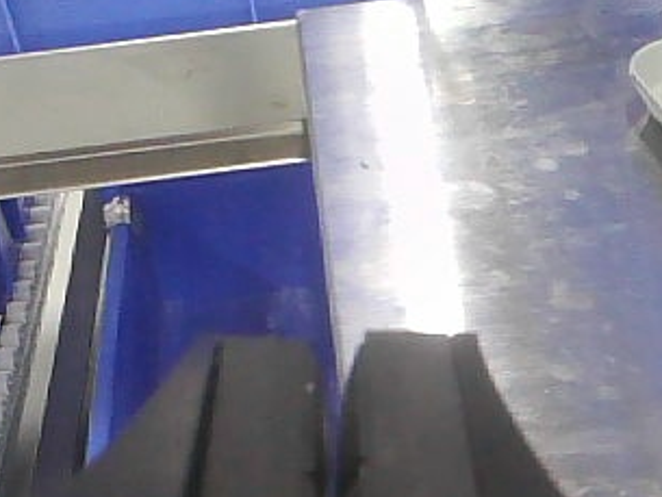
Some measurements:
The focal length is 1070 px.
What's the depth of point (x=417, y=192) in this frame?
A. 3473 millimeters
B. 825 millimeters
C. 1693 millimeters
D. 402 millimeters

D. 402 millimeters

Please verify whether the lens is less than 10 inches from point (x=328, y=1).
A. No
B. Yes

A. No

